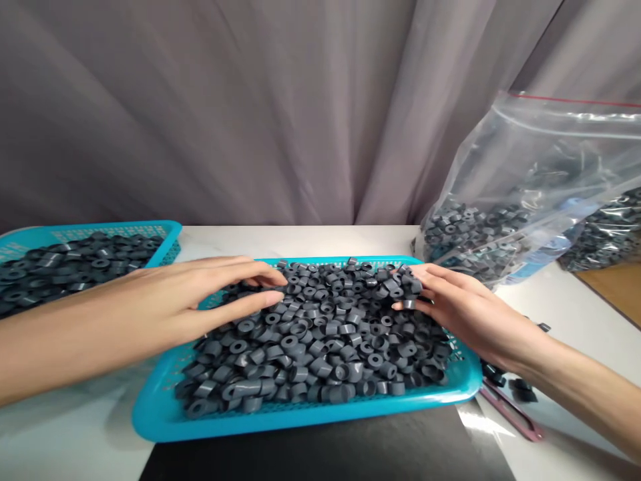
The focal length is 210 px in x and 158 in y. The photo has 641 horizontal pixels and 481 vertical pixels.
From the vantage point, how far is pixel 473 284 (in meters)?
0.176

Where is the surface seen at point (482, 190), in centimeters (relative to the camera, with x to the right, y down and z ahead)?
(29.9, -12.5, 34.3)

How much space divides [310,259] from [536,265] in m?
0.332

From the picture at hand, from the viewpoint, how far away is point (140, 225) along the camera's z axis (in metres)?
0.410

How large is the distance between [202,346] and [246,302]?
0.106 m

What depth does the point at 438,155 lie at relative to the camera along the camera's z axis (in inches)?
13.57

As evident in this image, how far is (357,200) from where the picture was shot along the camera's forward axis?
1.324 feet

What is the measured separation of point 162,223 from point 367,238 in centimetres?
34.5

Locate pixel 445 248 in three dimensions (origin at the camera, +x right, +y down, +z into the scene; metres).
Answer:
(0.168, 0.014, 0.260)

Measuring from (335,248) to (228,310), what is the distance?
263 millimetres

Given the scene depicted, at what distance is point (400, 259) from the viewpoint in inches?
11.39

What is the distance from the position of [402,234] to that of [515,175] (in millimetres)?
247

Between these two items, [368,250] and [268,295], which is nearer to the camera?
[268,295]

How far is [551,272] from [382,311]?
14.67 inches

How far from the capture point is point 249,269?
188mm

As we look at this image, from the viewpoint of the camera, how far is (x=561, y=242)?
0.780 ft

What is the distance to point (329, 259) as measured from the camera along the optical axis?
31.2 centimetres

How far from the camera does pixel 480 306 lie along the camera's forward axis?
14.6 centimetres

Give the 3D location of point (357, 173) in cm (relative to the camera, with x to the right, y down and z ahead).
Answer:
(6.2, -14.8, 35.1)
